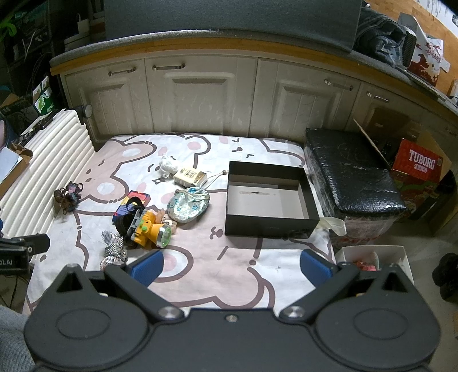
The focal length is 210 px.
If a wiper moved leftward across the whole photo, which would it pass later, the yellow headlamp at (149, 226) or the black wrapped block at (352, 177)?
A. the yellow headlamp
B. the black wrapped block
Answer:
A.
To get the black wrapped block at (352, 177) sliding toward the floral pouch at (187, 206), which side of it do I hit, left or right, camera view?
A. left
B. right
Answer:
B.
